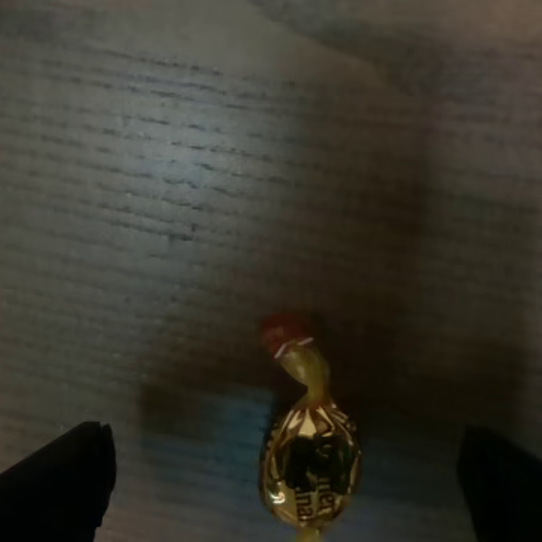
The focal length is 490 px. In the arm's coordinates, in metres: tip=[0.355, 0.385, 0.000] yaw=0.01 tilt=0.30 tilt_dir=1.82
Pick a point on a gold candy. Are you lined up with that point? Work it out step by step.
Gold candy: at (307, 452)
Where the gripper would land: (294, 427)
Offset right in the image ~ 0.003 m
Offset up in the image ~ -0.005 m
Image right, in the arm's axes = (cos(yaw), sin(yaw)) = (cos(0.01), sin(0.01)) = (1.000, 0.010)
Image up, in the arm's axes = (-sin(yaw), cos(yaw)) = (-0.010, 1.000)
Move = offset right * image right + offset up * image up = 0.003 * (1.000, 0.010) + (-0.005) * (-0.010, 1.000) = (0.003, -0.005) m
Target = tip + move = (0.355, 0.385) + (0.003, -0.005) = (0.358, 0.380) m
Distance to move = sqrt(0.003**2 + (-0.005)**2) = 0.006 m
Lined up (within 0.02 m)? 0.006 < 0.02, so yes
